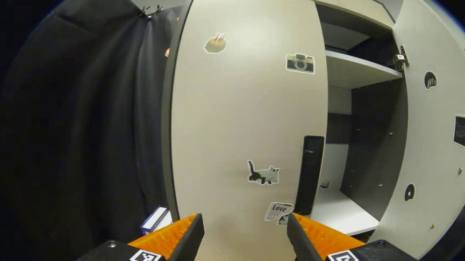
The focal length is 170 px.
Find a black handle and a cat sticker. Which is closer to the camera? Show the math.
Black handle: pixel (312, 151), depth ≈ 22.0 cm
Cat sticker: pixel (262, 177), depth ≈ 26.4 cm
Depths: 22.0 < 26.4
Closer: black handle
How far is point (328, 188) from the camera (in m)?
0.57
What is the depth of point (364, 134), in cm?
45.7
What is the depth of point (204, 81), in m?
0.24
